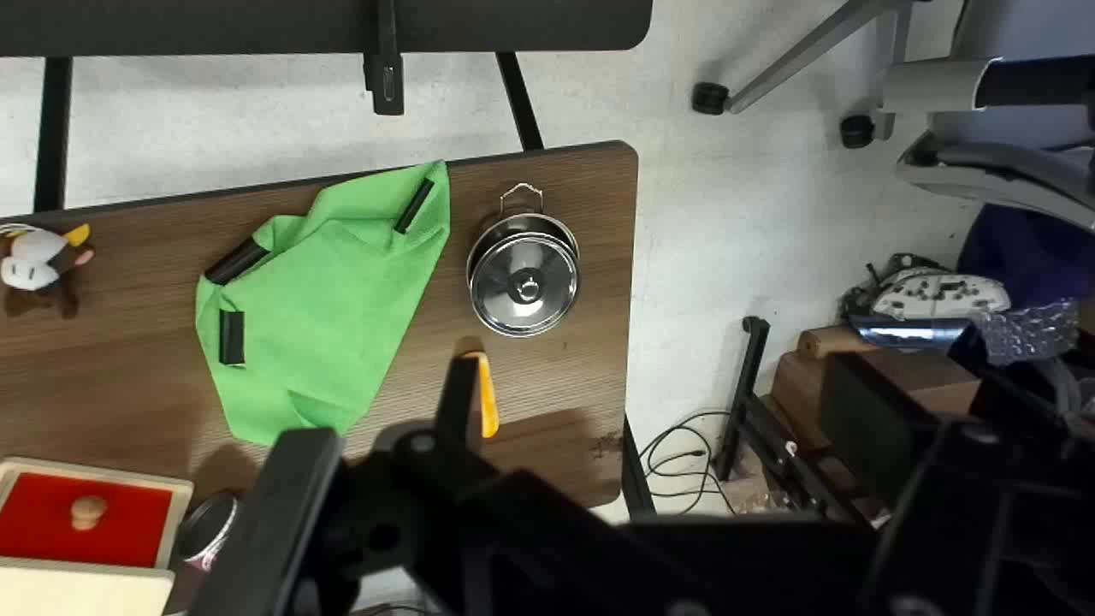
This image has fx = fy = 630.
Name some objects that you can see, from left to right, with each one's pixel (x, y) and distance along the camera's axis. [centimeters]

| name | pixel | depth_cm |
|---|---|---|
| plush toy | [35, 263] | 42.0 |
| black plastic strip | [53, 139] | 82.5 |
| black plastic strip | [232, 323] | 50.3 |
| black plastic strip | [249, 253] | 48.0 |
| green cloth | [339, 287] | 51.6 |
| silver metal pot | [523, 274] | 49.8 |
| black plastic strip | [529, 137] | 87.4 |
| bubble wrap | [1049, 331] | 132.0 |

